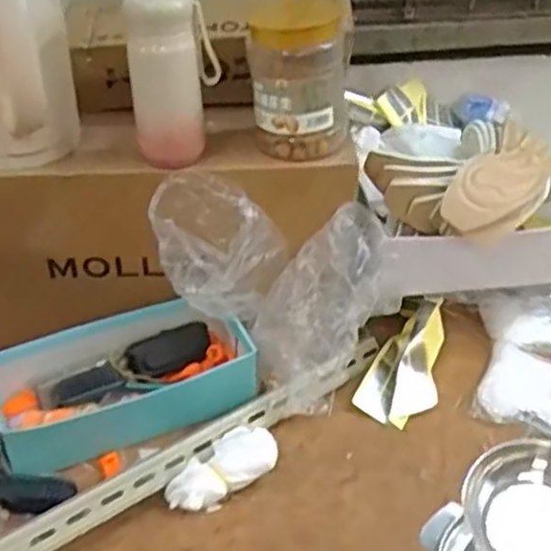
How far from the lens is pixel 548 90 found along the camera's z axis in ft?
3.493

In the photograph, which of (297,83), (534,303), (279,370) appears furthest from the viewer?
(534,303)

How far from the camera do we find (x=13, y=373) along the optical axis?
33.59 inches

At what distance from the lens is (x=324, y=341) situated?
80.8 cm

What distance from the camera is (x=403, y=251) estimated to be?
0.792 meters

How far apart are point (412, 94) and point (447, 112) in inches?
2.62

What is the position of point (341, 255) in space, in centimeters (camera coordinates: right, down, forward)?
(7.0, -2.1, 76.9)

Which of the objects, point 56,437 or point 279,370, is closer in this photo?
point 56,437

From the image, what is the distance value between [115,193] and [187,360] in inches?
9.75

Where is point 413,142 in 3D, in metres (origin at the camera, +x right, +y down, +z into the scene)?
(0.187, -0.180, 0.973)

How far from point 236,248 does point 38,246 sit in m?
0.326

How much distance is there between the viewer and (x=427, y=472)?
80.5cm

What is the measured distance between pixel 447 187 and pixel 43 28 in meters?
0.450

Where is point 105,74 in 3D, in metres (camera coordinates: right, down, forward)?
(-0.202, -0.240, 0.846)

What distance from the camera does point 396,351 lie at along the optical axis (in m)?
0.914

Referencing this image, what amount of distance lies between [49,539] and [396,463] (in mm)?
383

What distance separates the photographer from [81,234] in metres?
0.971

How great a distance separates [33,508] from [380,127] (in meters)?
0.657

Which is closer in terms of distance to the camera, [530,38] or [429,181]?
[429,181]

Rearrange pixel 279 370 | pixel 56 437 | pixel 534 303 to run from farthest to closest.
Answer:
pixel 534 303, pixel 279 370, pixel 56 437

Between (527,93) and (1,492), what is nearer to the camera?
(1,492)

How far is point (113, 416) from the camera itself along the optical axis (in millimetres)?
807

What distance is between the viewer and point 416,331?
0.882 metres
